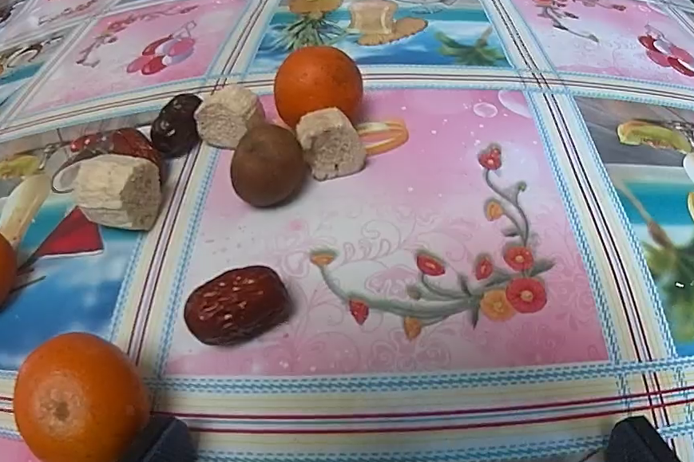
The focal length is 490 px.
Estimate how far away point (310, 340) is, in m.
0.128
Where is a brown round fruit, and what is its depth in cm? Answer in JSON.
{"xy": [268, 167], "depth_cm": 14.3}
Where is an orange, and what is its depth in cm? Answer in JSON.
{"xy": [82, 400], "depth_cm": 8.8}
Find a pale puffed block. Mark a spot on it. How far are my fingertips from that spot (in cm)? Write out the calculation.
Where the fingertips would meet: pixel (403, 420), depth: about 12.9 cm
Pale puffed block: pixel (326, 134), depth: about 15.0 cm
Forward = object depth - fingertip depth = 15.0 - 12.9 = 2.1 cm
Right of the fingertips: about -2.4 cm
Down from the fingertips: about -8.4 cm
Straight-line distance = sqrt(forward^2 + right^2 + down^2) = sqrt(2.1^2 + (-2.4)^2 + (-8.4)^2) = 9.0 cm
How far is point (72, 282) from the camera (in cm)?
13.8
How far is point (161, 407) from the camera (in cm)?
11.5
